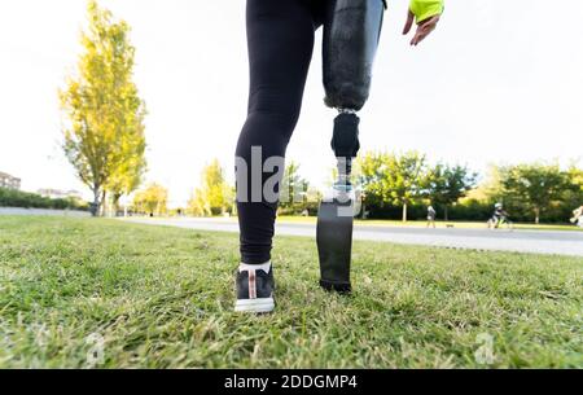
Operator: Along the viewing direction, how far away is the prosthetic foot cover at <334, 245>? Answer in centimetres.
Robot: 82.7 centimetres
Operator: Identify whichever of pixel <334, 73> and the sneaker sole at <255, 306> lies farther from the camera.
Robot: Pixel <334, 73>
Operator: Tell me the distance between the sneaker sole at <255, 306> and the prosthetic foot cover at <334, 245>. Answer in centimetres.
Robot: 23.2 centimetres
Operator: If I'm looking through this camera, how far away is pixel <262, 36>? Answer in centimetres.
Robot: 79.0 centimetres
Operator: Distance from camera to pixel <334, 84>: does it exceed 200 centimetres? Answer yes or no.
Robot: No
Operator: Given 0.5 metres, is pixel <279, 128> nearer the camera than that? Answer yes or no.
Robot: No
